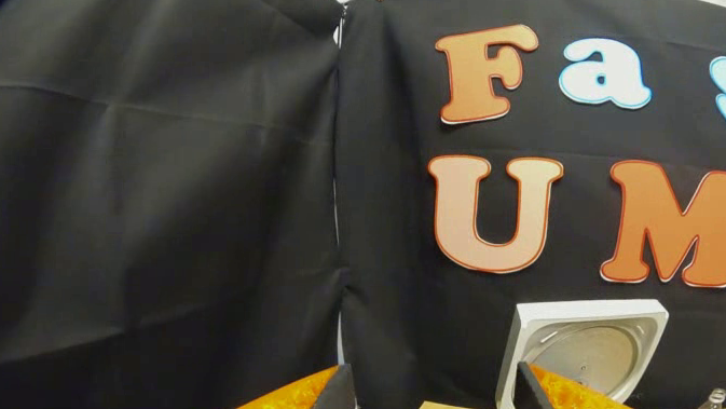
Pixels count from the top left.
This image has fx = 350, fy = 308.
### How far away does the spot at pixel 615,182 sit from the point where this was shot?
Around 24.6 inches.

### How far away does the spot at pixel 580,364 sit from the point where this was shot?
Around 13.8 inches.

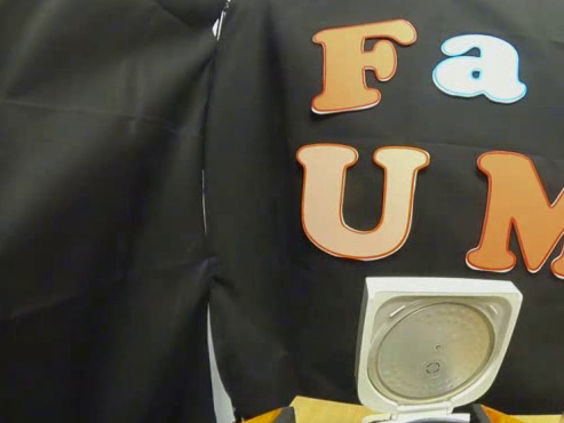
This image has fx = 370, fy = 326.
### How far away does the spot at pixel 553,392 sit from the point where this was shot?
Around 24.3 inches.

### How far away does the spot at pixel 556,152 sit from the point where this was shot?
Around 26.5 inches.

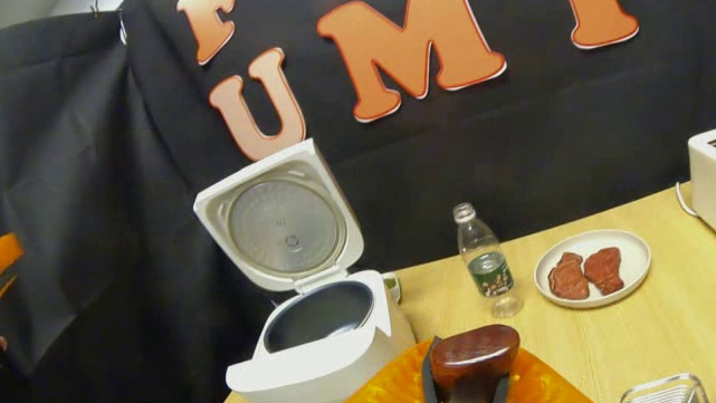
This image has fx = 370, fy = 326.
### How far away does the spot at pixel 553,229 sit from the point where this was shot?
Around 28.0 inches.

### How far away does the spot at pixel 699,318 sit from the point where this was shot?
Around 10.8 inches.

